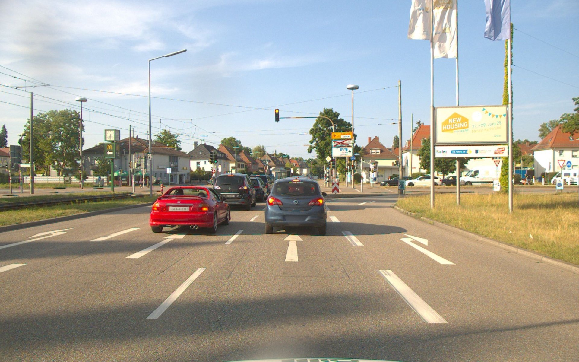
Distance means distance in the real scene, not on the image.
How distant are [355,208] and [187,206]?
1286cm

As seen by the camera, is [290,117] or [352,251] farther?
[290,117]

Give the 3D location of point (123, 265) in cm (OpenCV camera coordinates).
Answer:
(-288, 140, 823)

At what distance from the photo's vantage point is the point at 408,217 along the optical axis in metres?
19.4

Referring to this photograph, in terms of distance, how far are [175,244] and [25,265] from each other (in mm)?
3281

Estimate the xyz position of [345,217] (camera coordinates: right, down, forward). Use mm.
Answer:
(1989, 1451, 18864)

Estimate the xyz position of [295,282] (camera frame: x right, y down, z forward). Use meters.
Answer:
(0.01, 1.49, 7.28)

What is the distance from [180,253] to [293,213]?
3.87 metres

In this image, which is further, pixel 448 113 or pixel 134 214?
pixel 448 113

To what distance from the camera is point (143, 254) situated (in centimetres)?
945

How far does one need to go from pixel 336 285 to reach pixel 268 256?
2789 mm

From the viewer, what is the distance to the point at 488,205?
75.8ft

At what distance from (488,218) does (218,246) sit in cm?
1103

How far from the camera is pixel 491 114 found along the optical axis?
20.9 metres

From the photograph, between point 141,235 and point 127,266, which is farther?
point 141,235

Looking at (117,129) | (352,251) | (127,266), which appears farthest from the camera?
(117,129)

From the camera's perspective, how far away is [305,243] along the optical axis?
11350 mm

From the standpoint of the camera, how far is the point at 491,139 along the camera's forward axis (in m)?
20.9

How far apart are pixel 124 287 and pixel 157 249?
3.54 metres

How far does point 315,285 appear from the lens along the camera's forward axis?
22.9 feet

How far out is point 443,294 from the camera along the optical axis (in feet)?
21.1

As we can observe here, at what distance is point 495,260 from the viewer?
9252 mm

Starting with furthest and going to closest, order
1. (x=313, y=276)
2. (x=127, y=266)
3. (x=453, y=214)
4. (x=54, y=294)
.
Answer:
(x=453, y=214) → (x=127, y=266) → (x=313, y=276) → (x=54, y=294)
